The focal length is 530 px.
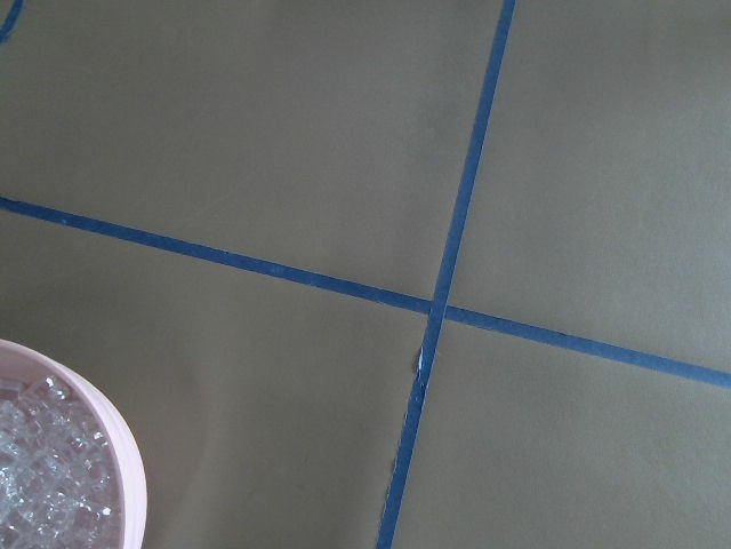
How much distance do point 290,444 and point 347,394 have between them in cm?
5.1

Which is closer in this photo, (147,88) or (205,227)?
(205,227)

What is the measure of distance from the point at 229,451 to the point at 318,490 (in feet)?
0.218

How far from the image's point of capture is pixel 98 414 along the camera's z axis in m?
0.276

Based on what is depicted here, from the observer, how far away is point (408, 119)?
16.26 inches

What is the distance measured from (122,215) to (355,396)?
0.222m

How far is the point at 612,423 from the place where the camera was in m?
0.360

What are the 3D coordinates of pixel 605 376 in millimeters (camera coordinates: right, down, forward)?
(166, 72, 367)

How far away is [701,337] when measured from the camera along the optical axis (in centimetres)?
37.1

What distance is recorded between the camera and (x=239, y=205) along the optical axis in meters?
0.401

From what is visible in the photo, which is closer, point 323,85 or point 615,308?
point 615,308

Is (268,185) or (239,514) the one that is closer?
(239,514)

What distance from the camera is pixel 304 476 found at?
35.7 centimetres

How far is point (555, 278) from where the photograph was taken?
383 mm

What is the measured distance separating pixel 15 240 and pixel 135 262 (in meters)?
0.096

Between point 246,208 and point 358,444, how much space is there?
190mm

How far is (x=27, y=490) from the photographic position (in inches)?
12.14

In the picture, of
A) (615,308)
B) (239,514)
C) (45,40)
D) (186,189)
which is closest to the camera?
(239,514)

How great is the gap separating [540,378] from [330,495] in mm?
164

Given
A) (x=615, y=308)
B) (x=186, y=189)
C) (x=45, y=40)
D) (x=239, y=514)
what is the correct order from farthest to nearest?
(x=45, y=40), (x=186, y=189), (x=615, y=308), (x=239, y=514)

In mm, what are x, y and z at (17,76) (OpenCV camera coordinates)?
(-286, -161, 430)

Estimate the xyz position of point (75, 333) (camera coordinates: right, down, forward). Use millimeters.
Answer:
(-210, 44, 382)

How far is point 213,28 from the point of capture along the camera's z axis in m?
0.436
